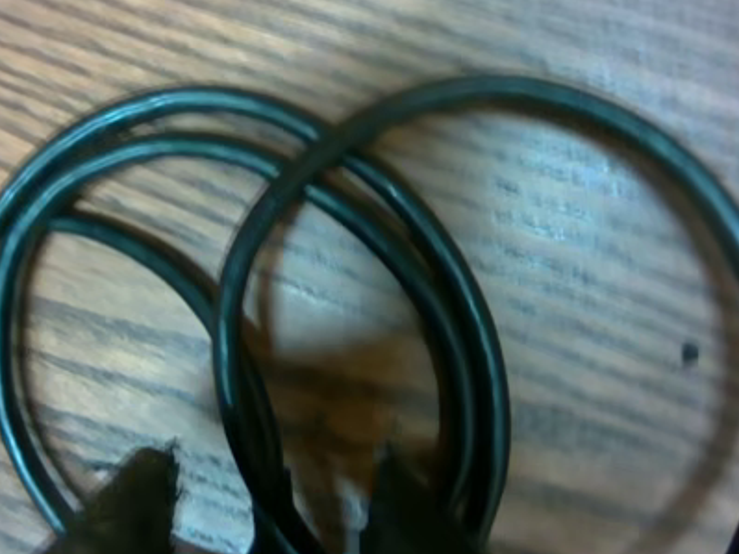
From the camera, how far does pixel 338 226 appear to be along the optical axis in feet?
0.34

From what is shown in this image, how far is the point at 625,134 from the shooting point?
100 mm

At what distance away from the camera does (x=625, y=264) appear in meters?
0.10

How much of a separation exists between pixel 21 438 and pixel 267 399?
0.166 feet

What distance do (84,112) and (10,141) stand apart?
0.02 meters

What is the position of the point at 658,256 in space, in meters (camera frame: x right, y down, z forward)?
(0.045, -0.003, 0.103)

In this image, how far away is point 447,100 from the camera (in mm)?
100

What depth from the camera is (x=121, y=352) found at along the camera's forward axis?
0.11m

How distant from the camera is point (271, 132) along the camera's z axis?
104mm

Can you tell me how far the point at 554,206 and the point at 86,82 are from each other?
0.09 meters

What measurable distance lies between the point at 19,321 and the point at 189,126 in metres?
0.05

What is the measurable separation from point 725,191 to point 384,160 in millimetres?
52

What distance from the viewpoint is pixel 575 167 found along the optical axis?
0.10 m

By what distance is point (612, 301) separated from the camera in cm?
10.4

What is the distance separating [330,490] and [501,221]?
56 mm

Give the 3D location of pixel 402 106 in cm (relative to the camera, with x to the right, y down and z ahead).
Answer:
(0.5, -2.8, 10.0)

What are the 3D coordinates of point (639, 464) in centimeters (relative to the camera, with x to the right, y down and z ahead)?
(4.3, 3.0, 10.6)

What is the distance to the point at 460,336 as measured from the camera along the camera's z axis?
0.10 meters
